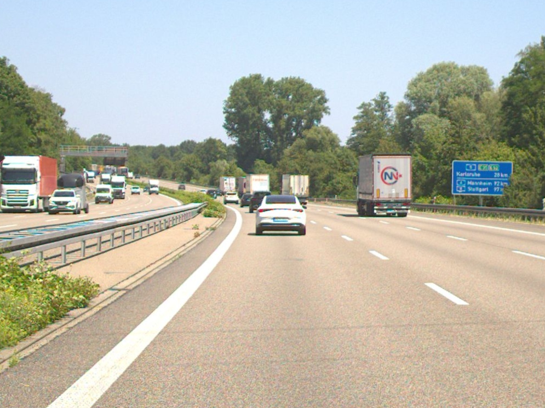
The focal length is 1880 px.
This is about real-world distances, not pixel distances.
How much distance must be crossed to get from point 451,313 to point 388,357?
6.24 metres

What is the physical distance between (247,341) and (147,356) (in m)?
2.08

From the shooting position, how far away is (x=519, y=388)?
14.5m

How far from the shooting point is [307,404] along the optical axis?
13375 millimetres

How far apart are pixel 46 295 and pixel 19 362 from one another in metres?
4.06

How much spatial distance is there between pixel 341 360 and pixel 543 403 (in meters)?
3.67

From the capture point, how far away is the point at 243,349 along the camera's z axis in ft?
58.9

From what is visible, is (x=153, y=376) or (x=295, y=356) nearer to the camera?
(x=153, y=376)

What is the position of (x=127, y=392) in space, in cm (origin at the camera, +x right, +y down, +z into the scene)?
(-108, 140, 1410)

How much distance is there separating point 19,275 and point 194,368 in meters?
6.57

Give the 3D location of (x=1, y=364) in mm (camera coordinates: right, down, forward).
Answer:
(-2382, 1406, 16574)

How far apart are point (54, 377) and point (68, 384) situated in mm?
653

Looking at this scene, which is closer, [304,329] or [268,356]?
[268,356]

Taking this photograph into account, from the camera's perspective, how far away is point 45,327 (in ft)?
63.9

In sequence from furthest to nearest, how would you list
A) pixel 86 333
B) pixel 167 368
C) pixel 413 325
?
pixel 413 325 > pixel 86 333 > pixel 167 368

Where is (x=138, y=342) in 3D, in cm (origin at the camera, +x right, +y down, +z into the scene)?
(-133, 137, 1873)

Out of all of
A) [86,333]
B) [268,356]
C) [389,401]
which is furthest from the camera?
[86,333]

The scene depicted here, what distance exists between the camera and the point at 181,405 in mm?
13301

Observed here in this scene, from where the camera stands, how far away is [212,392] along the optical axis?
46.8 feet

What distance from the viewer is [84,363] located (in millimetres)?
16461

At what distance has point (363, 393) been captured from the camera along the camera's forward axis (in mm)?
14202

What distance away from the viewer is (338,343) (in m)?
18.9

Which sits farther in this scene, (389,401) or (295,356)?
(295,356)
